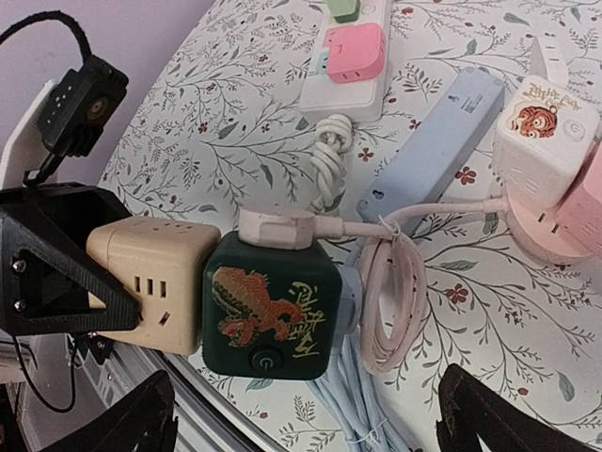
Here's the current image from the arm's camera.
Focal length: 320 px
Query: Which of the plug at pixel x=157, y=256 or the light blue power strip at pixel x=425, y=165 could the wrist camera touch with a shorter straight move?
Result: the plug
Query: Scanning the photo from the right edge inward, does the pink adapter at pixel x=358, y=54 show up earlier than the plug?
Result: yes
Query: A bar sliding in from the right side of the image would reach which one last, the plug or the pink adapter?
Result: the plug
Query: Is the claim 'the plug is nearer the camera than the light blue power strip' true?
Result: yes
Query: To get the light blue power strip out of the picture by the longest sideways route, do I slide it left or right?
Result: left
